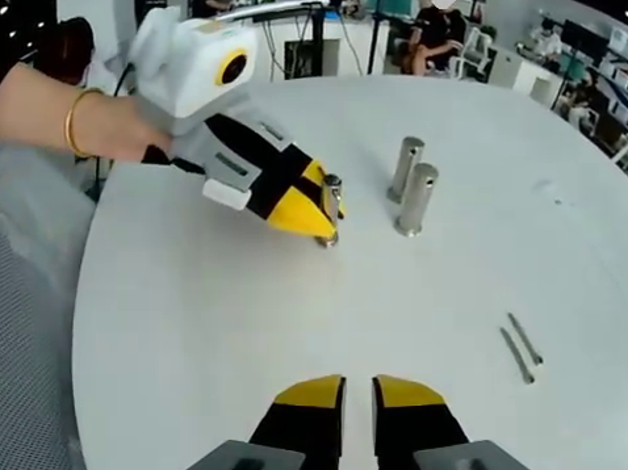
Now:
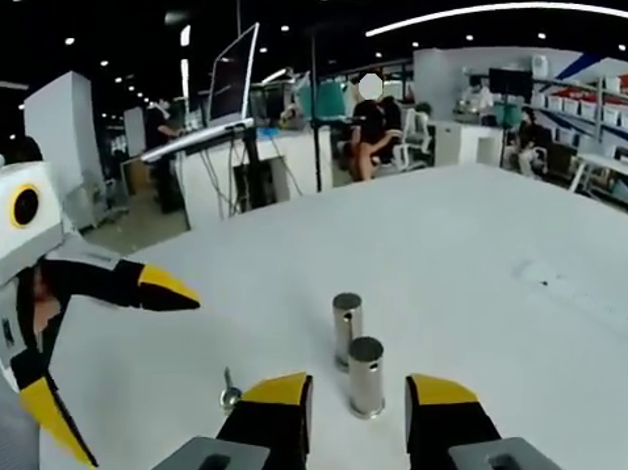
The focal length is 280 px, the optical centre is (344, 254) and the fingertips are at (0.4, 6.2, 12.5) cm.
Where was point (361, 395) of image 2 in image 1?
[407, 212]
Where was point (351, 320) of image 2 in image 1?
[414, 155]
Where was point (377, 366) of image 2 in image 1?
[432, 183]
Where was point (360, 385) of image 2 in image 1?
[409, 202]
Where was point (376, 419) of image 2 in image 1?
[414, 238]
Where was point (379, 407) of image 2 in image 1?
[416, 228]
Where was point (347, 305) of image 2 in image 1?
[413, 143]
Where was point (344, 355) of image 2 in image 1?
[399, 188]
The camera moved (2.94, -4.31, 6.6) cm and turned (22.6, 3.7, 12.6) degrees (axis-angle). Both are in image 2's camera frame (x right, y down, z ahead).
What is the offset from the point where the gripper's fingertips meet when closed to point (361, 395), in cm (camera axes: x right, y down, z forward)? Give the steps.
Same point in image 1: (407, 212)
Lens distortion: too large to triangulate
Estimated depth ≈ 15.3 cm
Right of the camera ≈ 1.0 cm
Down from the camera ≈ 8.5 cm
From the fingertips = (right, down, depth) - fingertips = (1.0, 8.5, 15.3) - (0.4, 6.2, 12.5) = (0.6, 2.3, 2.8) cm
Between the fingers? no
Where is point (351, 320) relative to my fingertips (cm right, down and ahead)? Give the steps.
Same point in image 1: (414, 155)
Lens distortion: too large to triangulate
Estimated depth ≈ 17.8 cm
Right of the camera = (x - centre x) · depth / focal length = (351 - 344) · 17.8 / 280 = 0.4 cm
Down from the camera = (y - centre y) · depth / focal length = (320 - 254) · 17.8 / 280 = 4.2 cm
From the fingertips = (right, down, depth) - fingertips = (0.4, 4.2, 17.8) - (0.4, 6.2, 12.5) = (0.0, -2.0, 5.3) cm
Between the fingers? no
